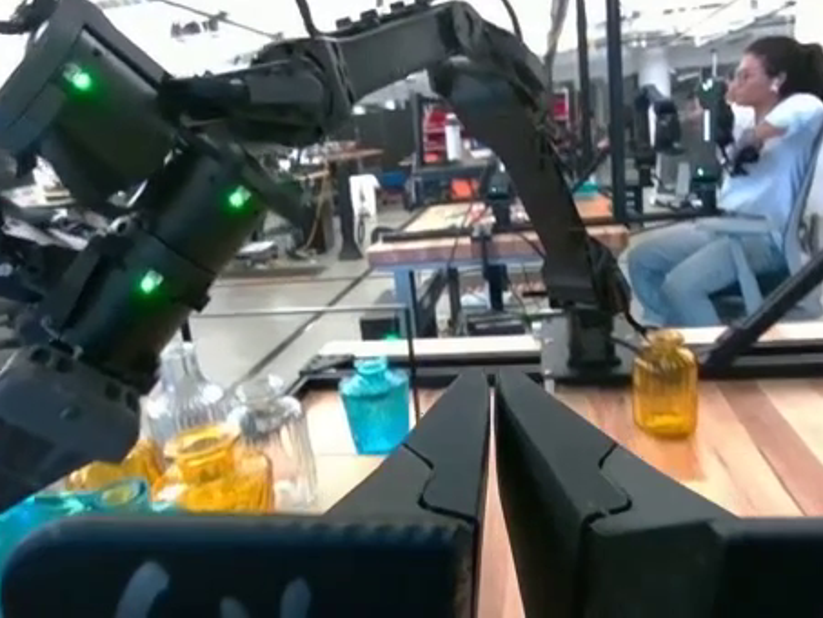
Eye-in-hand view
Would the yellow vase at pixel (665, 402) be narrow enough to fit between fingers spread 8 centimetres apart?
yes

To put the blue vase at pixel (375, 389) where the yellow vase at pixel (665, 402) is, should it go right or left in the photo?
right

